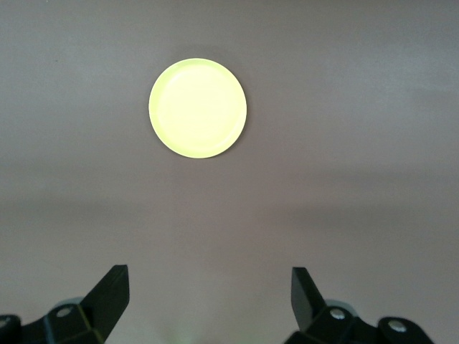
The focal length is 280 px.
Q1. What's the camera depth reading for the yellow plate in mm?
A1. 538 millimetres

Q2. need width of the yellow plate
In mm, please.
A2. 185 millimetres

